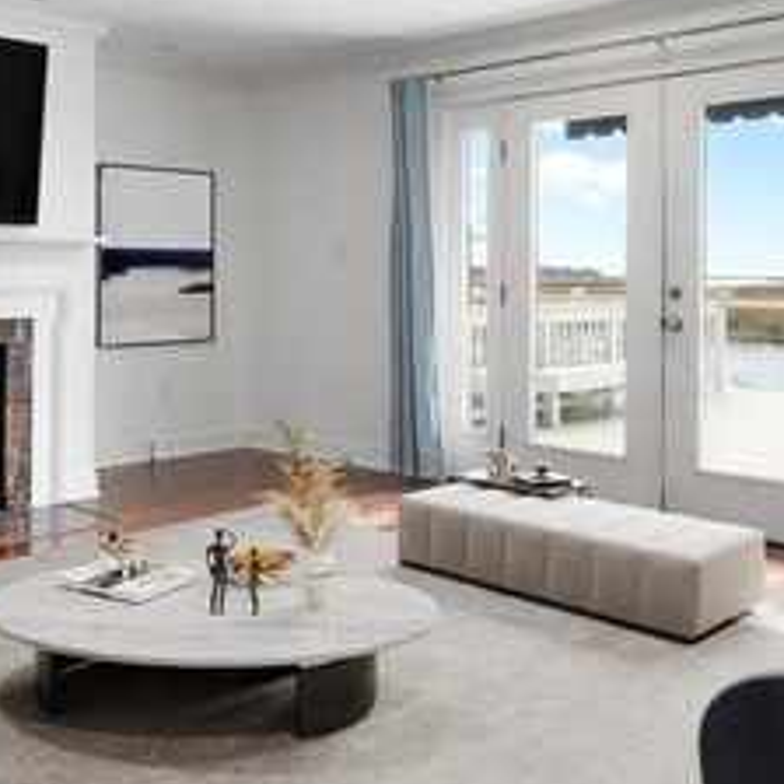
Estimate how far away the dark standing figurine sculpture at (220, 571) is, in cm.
315.0
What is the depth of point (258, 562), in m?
3.182
